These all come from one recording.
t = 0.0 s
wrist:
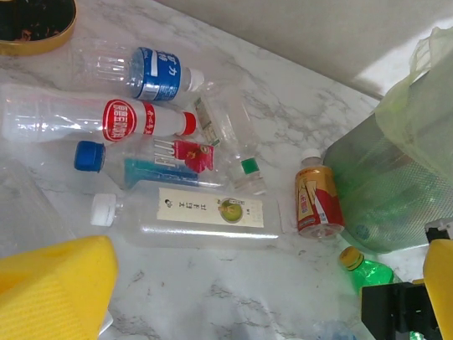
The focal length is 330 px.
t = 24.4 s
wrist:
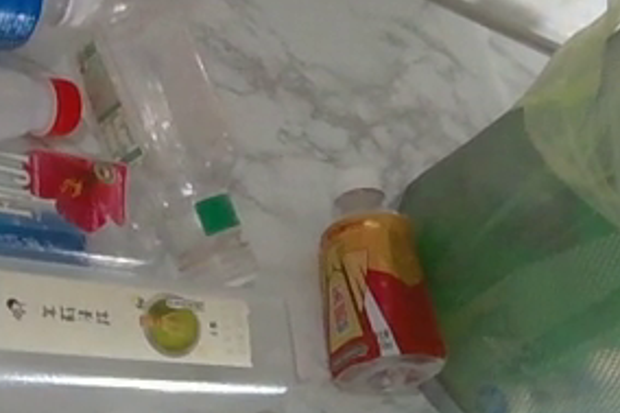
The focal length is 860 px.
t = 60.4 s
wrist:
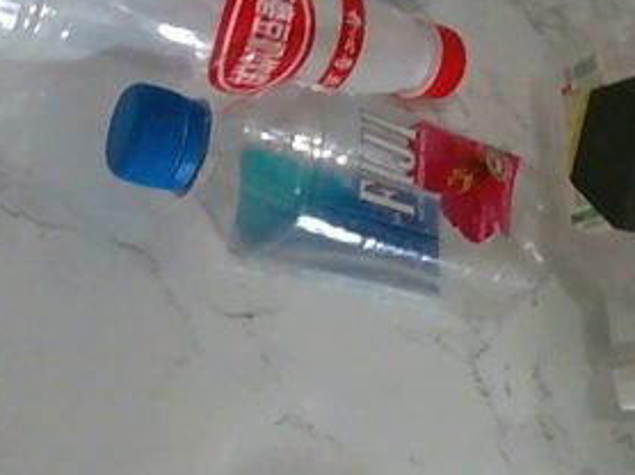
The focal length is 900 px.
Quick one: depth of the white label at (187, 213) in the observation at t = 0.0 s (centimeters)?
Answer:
33.2 cm
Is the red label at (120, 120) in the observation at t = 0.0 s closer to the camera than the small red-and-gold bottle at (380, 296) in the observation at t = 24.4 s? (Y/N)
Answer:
Y
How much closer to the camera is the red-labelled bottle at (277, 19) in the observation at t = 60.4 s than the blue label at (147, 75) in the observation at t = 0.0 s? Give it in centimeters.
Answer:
10.5 cm
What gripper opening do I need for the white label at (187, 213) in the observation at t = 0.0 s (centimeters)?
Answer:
3.3 cm
